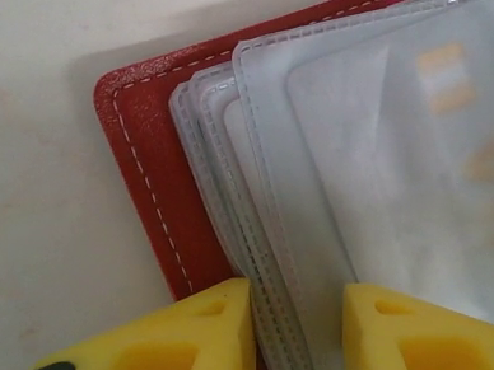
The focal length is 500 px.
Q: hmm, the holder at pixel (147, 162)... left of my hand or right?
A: left
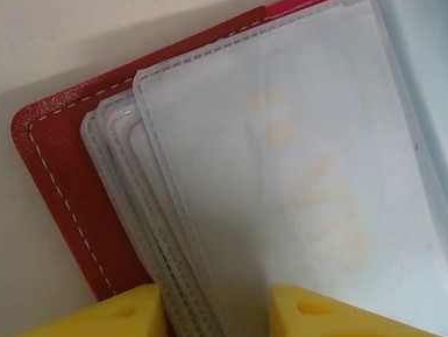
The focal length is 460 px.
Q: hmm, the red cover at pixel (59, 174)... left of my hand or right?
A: left
